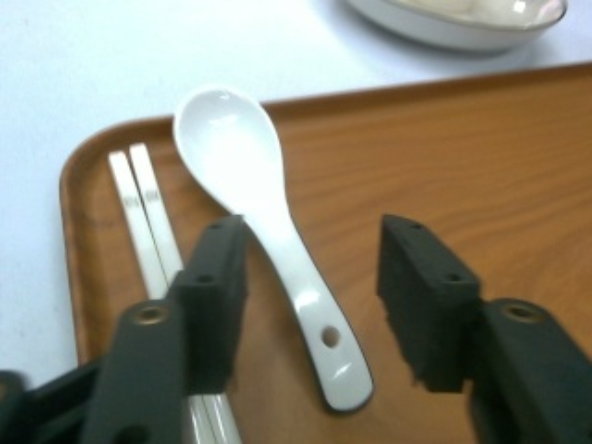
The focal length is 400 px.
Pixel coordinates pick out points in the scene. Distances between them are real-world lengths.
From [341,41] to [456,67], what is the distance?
0.08m

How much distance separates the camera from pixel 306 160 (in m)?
0.18

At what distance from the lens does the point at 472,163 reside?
0.671 feet

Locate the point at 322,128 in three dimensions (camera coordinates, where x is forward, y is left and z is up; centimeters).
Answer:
(20.2, -1.3, 4.7)

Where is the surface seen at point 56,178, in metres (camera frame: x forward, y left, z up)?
(0.159, 0.099, 0.018)

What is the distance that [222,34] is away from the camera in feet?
0.85

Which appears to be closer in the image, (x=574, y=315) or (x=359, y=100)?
(x=574, y=315)

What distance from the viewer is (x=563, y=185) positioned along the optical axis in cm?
20.6

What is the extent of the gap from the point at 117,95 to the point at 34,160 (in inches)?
2.28

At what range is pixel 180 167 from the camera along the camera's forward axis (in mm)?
169

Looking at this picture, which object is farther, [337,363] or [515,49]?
[515,49]

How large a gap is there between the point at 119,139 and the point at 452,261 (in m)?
0.14

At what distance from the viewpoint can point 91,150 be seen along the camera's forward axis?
15.7 centimetres

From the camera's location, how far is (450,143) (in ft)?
0.70

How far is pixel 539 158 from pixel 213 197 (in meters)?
0.17

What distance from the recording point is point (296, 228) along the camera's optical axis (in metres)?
0.16

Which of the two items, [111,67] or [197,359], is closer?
[197,359]
